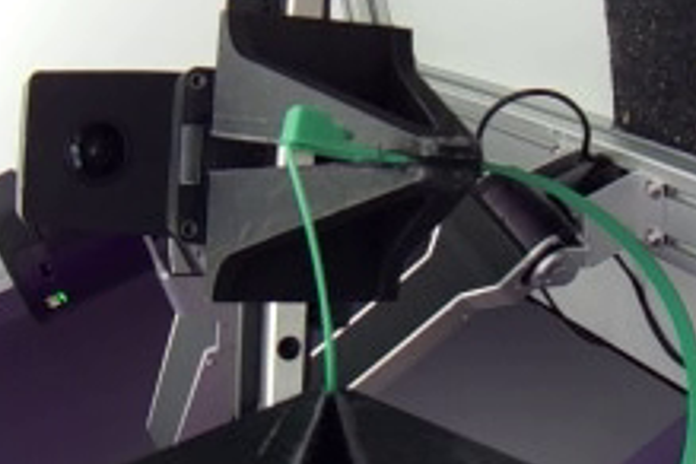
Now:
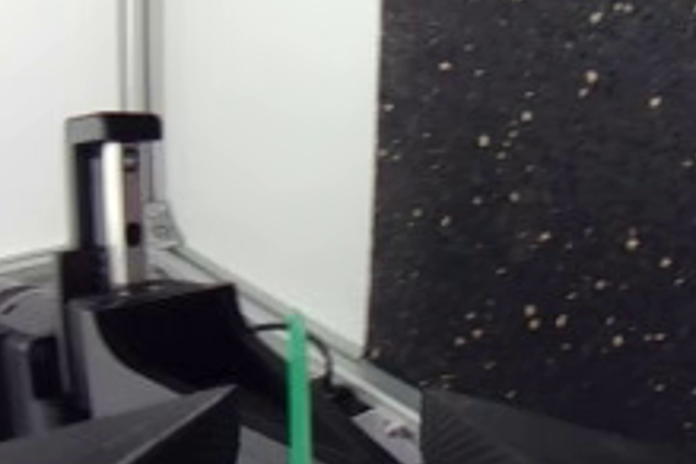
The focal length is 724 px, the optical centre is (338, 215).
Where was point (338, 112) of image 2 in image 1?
out of view
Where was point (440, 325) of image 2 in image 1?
[687, 73]
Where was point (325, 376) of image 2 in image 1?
[583, 149]
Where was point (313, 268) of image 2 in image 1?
[551, 49]
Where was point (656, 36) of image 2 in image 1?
out of view
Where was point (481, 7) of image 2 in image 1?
out of view
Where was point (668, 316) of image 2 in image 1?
out of view
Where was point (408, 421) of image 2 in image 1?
[671, 177]
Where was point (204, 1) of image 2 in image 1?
out of view
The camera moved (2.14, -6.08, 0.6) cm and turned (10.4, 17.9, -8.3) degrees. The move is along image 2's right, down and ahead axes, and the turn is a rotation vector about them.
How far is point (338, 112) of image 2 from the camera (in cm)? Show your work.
In image 1: out of view, so can't triangulate
Depth by eye ~ 54.7 cm
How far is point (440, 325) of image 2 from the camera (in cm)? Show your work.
In image 1: (687, 73)
Lens distortion: too large to triangulate
Depth by eye ~ 48.8 cm
